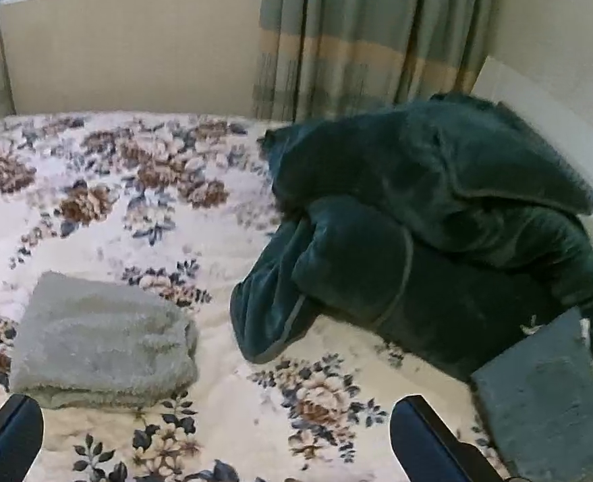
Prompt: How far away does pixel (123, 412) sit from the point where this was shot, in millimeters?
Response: Around 670 mm.

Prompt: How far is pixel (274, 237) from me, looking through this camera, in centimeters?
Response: 109.0 cm.

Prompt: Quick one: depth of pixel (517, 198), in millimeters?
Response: I'd estimate 868 mm.

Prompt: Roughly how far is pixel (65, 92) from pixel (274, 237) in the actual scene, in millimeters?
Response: 1496 mm or so.

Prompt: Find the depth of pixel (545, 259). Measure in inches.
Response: It's about 34.1 in away.

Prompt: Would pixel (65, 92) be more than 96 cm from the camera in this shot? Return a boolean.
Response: true

